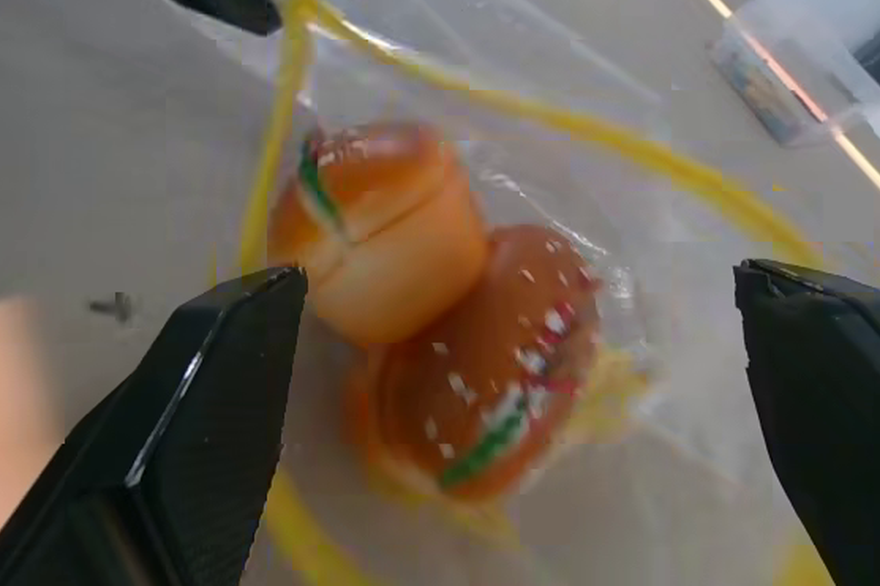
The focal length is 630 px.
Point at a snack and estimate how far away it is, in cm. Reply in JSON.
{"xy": [376, 215], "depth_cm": 13.0}
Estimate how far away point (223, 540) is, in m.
0.07
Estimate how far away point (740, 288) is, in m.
0.10
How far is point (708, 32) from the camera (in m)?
0.44
